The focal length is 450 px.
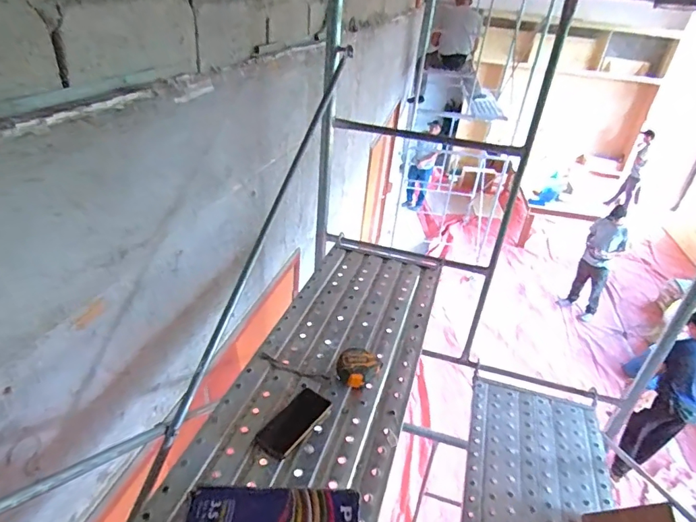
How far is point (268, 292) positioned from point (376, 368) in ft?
3.139

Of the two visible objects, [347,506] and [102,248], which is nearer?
[347,506]

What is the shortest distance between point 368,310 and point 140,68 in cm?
78.2

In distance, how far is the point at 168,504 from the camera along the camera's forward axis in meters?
0.763

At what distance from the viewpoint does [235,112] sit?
4.207ft

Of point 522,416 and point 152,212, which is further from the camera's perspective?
point 522,416

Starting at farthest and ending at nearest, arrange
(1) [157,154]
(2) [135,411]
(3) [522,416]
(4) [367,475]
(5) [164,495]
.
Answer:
(3) [522,416]
(2) [135,411]
(1) [157,154]
(4) [367,475]
(5) [164,495]

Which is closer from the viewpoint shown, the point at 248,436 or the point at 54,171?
the point at 54,171

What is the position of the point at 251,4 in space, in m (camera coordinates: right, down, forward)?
(-0.264, -0.699, 1.232)

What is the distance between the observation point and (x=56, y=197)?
2.558 feet

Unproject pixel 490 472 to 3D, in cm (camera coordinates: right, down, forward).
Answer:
(41.5, 61.5, 131.5)

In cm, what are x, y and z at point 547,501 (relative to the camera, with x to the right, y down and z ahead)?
(55.3, 66.5, 125.1)

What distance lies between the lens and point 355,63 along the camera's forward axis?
2.046 m

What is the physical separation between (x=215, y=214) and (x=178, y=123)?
336 mm

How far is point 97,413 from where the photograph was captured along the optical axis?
1.042 meters

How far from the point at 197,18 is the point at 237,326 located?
0.959m

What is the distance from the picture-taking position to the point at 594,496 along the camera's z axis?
128.0cm

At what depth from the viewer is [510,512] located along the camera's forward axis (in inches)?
48.33

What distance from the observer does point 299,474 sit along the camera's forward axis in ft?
2.727

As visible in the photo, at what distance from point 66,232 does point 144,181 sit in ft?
0.683

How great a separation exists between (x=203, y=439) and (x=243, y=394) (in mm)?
127

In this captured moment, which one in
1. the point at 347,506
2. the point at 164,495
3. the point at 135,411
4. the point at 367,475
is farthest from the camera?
the point at 135,411

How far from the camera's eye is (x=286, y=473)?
2.718 ft
